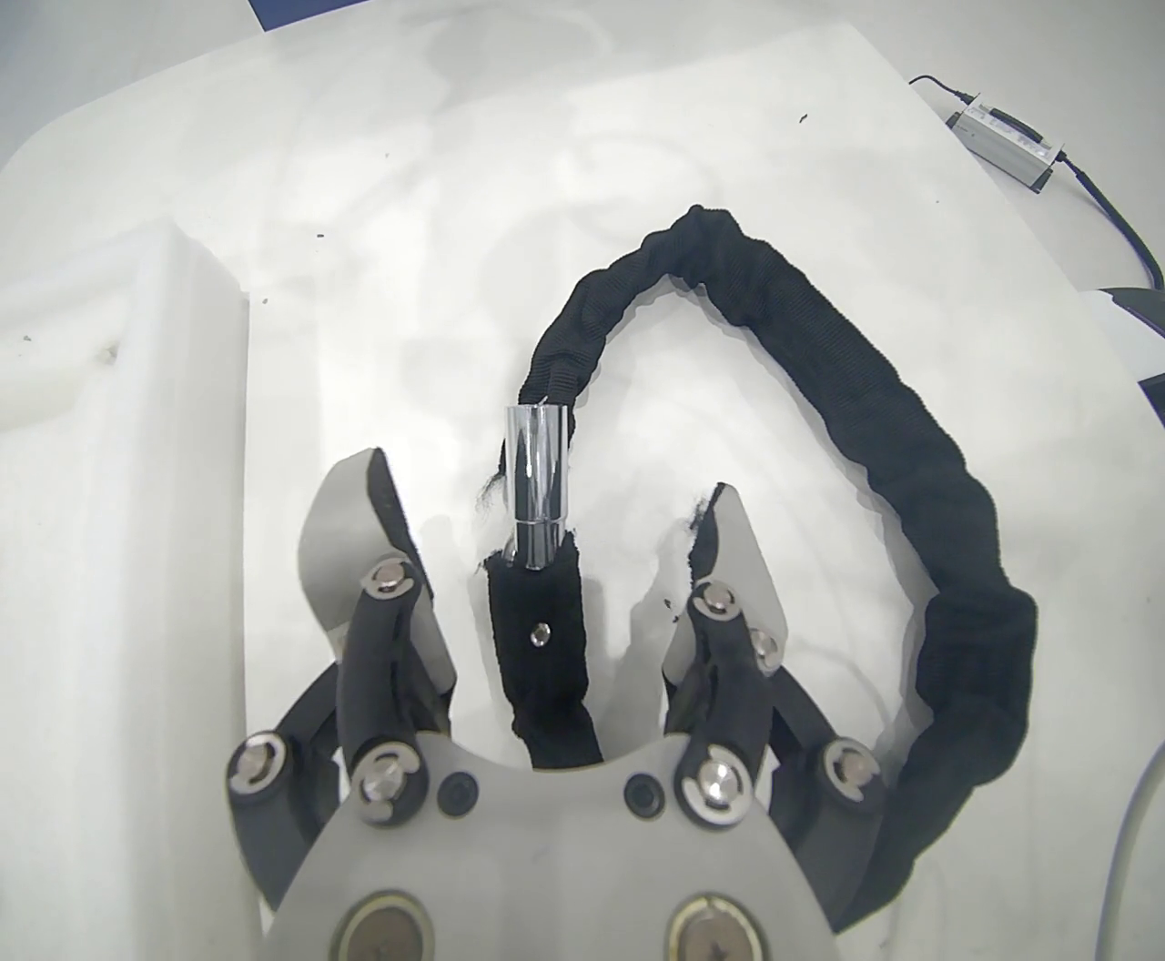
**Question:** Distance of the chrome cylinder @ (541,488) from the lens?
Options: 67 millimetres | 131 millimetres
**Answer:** 131 millimetres

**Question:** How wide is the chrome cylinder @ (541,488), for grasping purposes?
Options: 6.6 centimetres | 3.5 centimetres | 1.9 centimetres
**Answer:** 1.9 centimetres

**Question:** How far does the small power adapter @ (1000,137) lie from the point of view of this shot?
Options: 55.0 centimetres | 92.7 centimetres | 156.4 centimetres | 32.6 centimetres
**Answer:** 92.7 centimetres

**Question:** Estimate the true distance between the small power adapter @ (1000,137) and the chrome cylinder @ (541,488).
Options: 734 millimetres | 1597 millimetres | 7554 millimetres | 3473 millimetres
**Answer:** 1597 millimetres

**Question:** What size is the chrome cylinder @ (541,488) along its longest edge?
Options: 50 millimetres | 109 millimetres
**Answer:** 50 millimetres

